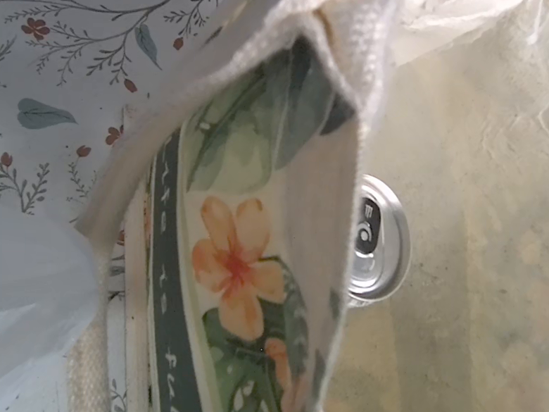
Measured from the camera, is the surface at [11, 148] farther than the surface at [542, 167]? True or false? true
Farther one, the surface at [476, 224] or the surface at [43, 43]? the surface at [43, 43]
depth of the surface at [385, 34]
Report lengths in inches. 3.3 in
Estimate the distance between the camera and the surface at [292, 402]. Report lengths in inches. 3.5 in
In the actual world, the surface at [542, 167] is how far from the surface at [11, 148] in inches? 11.3 in
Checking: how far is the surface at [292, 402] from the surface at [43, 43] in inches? 11.6 in
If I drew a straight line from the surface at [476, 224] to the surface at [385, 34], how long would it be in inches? 6.7 in
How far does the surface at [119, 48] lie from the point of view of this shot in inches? 12.9 in
